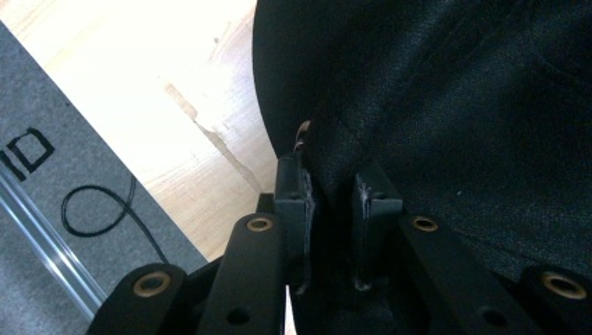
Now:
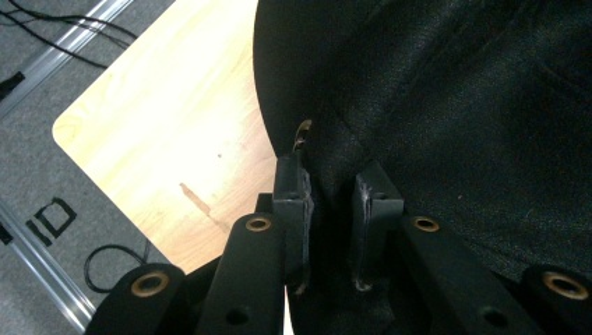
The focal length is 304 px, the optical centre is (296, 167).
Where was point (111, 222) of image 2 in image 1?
[92, 161]
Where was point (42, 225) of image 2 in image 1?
[15, 157]
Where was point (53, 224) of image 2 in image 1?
[28, 157]
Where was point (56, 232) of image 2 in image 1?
[31, 166]
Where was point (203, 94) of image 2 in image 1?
out of view
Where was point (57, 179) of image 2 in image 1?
[34, 107]
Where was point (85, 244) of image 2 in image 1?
[64, 183]
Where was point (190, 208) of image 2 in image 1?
[170, 109]
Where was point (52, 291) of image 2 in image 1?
[25, 229]
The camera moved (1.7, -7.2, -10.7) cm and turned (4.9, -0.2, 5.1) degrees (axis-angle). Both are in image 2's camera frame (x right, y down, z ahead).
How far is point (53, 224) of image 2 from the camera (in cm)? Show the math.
Match in image 1: (28, 157)
Lens distortion: small
With the camera's turn undone = (28, 157) rotated by (-4.9, 0.2, -5.1) degrees = (30, 207)
Disparity in x = 30 - 53 = -23 px
Pixels from centre = 30 - 296 = -266 px
Depth = (focal length · move right - pixels from centre · move ahead) / disparity = (304 · 1.7 - (-266) · (-10.7)) / (-23) = (516.8 - 2846.2) / (-23) = -2329.4 / (-23) = 101.3 cm
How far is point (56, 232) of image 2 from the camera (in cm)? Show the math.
Match in image 1: (31, 166)
Lens distortion: small
With the camera's turn undone = (31, 166) rotated by (-4.9, 0.2, -5.1) degrees = (33, 216)
Disparity in x = 33 - 56 = -23 px
Pixels from centre = 33 - 296 = -263 px
Depth = (focal length · move right - pixels from centre · move ahead) / disparity = (304 · 1.7 - (-263) · (-10.7)) / (-23) = (516.8 - 2814.1) / (-23) = -2297.3 / (-23) = 99.9 cm
